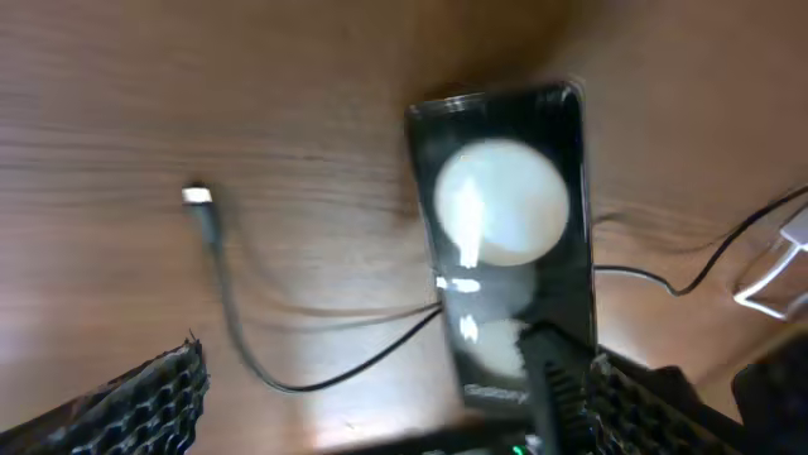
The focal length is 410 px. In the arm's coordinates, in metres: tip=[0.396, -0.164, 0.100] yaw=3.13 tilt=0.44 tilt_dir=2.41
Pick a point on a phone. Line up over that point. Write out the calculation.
Phone: pixel (505, 240)
Where the gripper would land: (316, 138)
Gap right in the image ≈ 0.067 m
Gap up in the image ≈ -0.033 m
Image right, in the arm's axes = (cos(yaw), sin(yaw)) = (cos(3.13), sin(3.13)) = (-1.000, 0.012)
Image up, in the arm's axes = (-sin(yaw), cos(yaw)) = (-0.012, -1.000)
Move = gap right · image right + gap up · image up = 0.067 · (-1.000, 0.012) + (-0.033) · (-0.012, -1.000) = (-0.067, 0.034) m
Target = tip + move = (0.396, -0.164) + (-0.067, 0.034) = (0.329, -0.130) m
Length of the move = √((-0.067)² + 0.034²) = 0.075 m
Lined up already (within 0.02 m)? 0.075 ≥ 0.02, so no
